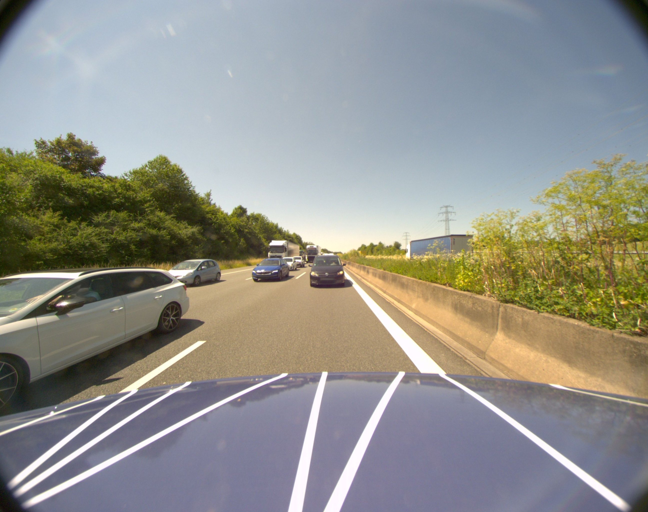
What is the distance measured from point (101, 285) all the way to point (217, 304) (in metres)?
4.87

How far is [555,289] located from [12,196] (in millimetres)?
21782

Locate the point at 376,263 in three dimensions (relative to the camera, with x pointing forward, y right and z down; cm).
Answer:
(1355, 305, 29)

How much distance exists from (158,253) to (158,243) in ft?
3.26

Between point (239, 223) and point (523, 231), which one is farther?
point (239, 223)

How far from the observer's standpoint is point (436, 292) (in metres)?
5.25

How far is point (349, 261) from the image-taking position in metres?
30.9

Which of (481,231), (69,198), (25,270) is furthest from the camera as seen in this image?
(69,198)

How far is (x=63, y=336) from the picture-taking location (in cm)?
290

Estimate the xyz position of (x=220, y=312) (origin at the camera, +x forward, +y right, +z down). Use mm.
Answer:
(7039, -3236, 1667)

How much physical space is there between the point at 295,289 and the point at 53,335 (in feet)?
29.5

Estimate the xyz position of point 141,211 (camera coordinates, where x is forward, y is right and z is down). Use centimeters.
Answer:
(2311, -1867, -473)

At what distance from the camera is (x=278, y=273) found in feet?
47.1

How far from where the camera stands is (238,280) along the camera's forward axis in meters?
16.1

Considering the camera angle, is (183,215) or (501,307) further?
(183,215)

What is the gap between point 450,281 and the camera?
202 inches

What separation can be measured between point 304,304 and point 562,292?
21.2ft

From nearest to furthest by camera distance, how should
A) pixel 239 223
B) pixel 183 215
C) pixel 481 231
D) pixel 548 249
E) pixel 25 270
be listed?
pixel 548 249, pixel 481 231, pixel 25 270, pixel 183 215, pixel 239 223

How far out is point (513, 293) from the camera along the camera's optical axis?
3.31 m

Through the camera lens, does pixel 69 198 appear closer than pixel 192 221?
Yes

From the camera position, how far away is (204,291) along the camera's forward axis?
11.7 metres

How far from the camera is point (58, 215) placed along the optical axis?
16.2 metres

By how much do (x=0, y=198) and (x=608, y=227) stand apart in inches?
881
